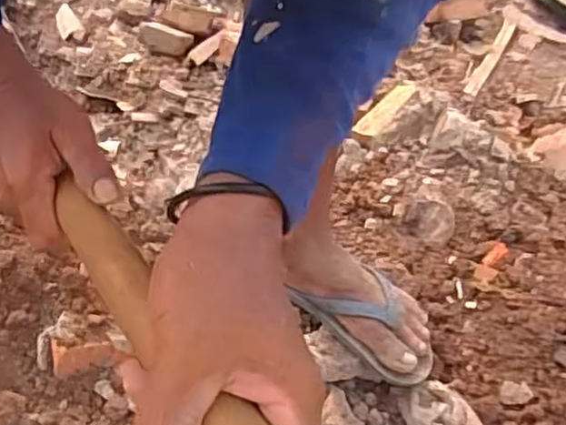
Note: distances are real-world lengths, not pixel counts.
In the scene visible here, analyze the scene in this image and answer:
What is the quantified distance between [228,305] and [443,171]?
0.89 metres

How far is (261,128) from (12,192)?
0.609 feet

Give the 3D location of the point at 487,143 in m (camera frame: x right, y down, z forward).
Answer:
(0.314, -0.108, 1.138)

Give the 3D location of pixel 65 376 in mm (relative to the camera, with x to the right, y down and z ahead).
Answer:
(-279, 211, 790)

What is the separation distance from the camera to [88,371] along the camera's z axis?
0.80 meters

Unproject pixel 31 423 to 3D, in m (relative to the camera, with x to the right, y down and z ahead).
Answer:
(-0.310, 0.262, 0.749)

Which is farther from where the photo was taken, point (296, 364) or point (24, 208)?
point (24, 208)

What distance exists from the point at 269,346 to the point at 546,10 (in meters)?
1.77

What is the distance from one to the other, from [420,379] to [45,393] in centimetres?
45.7

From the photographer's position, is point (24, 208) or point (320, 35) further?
point (24, 208)

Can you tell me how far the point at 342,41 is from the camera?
33.5 centimetres

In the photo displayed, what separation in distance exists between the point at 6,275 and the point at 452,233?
2.126 feet

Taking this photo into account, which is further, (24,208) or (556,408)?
(556,408)

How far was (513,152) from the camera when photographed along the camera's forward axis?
3.782ft

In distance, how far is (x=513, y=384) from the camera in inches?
33.40

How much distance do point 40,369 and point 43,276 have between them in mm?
124

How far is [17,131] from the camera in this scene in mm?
410

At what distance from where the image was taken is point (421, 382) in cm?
80.2

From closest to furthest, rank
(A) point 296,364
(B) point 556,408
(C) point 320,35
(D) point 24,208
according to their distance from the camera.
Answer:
(A) point 296,364 < (C) point 320,35 < (D) point 24,208 < (B) point 556,408

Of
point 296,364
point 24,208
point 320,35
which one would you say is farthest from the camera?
point 24,208

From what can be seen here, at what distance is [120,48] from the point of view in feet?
4.65

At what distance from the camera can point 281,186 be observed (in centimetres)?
30.5

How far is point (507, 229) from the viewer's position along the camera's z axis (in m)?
1.04
